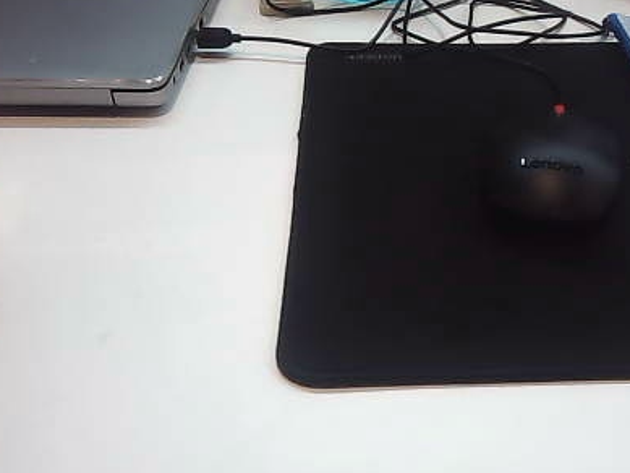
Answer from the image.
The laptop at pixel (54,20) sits 47.7 cm from the camera.
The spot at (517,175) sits 31.6 cm from the camera.
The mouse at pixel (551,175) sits 31.1 cm from the camera.
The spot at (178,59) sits 43.8 cm from the camera.
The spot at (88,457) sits 24.5 cm from the camera.
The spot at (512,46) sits 47.9 cm from the camera.
